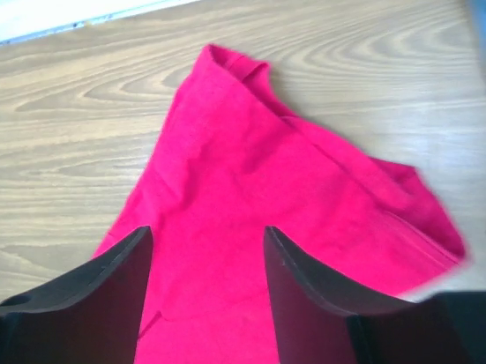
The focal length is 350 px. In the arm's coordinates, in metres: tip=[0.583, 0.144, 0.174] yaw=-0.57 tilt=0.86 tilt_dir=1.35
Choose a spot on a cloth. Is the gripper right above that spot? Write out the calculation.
Cloth: pixel (238, 167)
Spot straight below the gripper: (275, 201)
Gap right in the picture ≈ -0.027 m
Gap up in the picture ≈ 0.027 m
Picture right, in the arm's axes = (cos(yaw), sin(yaw)) = (cos(-0.57), sin(-0.57)) = (0.842, -0.540)
Picture up, in the arm's axes = (-sin(yaw), cos(yaw)) = (0.540, 0.842)
Move = gap right × picture right + gap up × picture up = -0.027 × (0.842, -0.540) + 0.027 × (0.540, 0.842) = (-0.008, 0.037) m
Goal = tip + move = (0.583, 0.144) + (-0.008, 0.037) = (0.575, 0.181) m
Distance to move = √((-0.008)² + 0.037²) = 0.038 m
Lined up (within 0.02 m)? 0.038 ≥ 0.02, so no
